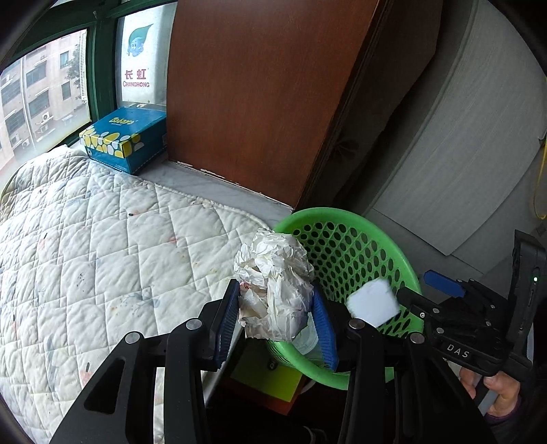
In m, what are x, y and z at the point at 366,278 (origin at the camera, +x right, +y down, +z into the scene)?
(0.185, 0.091, 0.382)

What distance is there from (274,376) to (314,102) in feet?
1.630

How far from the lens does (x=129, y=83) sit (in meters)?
0.615

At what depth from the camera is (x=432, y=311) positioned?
0.135m

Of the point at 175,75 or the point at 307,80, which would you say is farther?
the point at 175,75

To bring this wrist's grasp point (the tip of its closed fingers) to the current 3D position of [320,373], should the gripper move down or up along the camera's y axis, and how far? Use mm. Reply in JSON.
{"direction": "down", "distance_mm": 109}

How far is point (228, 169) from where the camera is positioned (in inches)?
15.08

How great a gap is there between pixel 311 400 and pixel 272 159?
618 millimetres

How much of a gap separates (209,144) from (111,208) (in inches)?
8.63

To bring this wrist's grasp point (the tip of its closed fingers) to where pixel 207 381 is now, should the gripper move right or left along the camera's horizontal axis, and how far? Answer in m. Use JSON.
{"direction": "left", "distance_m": 0.077}

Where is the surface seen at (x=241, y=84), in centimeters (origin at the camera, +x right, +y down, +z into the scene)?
(-4.6, -21.9, 25.4)

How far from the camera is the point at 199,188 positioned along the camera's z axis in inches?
15.01

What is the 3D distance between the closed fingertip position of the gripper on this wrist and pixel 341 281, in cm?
34.0

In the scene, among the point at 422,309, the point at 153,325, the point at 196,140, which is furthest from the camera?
the point at 196,140

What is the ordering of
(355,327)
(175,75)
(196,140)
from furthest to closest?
1. (196,140)
2. (175,75)
3. (355,327)

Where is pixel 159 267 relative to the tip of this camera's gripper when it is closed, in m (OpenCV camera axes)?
(-0.160, 0.015, 0.134)

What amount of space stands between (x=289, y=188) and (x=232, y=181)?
0.383 feet

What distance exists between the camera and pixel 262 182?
0.377 metres

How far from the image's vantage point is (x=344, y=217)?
0.341 m

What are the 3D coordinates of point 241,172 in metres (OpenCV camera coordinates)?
(-0.059, -0.111, 0.380)

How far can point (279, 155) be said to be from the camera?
1.071ft

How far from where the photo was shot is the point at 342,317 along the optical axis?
8.2cm

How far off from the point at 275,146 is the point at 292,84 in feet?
0.349

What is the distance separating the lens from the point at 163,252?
279mm

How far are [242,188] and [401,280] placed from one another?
13.55 inches

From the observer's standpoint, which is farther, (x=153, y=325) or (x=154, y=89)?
(x=154, y=89)

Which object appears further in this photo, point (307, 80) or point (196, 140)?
point (196, 140)
